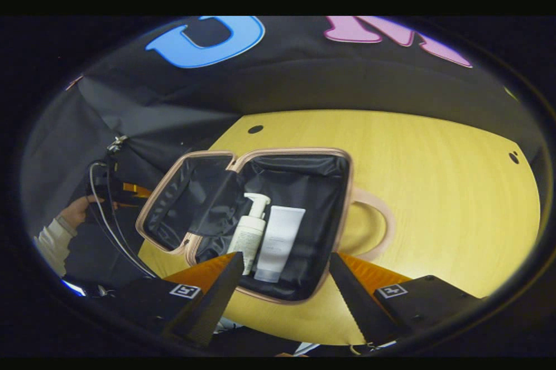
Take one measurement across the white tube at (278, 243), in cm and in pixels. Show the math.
Real span: about 5.0 cm
Edge pixels: (263, 239), (291, 247)
Span in the image = sqrt((291 - 263)^2 + (247 - 239)^2) = 29 px
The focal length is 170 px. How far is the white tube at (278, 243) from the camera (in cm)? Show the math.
Distance = focal length * real span / span in the image = 170 * 5.0 / 29 = 29.3 cm
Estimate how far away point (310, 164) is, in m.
0.302
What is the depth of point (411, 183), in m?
0.258
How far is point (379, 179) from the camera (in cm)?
28.9
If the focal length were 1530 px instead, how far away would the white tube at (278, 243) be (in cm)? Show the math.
Distance = focal length * real span / span in the image = 1530 * 5.0 / 29 = 263.8 cm
